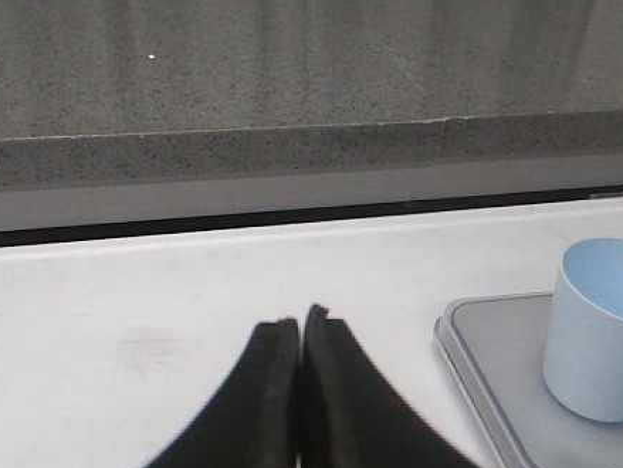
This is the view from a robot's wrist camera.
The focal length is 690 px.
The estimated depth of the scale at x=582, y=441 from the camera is 39 cm.
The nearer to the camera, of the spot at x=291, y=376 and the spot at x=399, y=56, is the spot at x=291, y=376.
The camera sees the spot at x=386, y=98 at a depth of 60 cm.
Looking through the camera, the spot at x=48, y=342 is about 47 cm away.
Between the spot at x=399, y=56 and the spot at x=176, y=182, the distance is 27 cm.
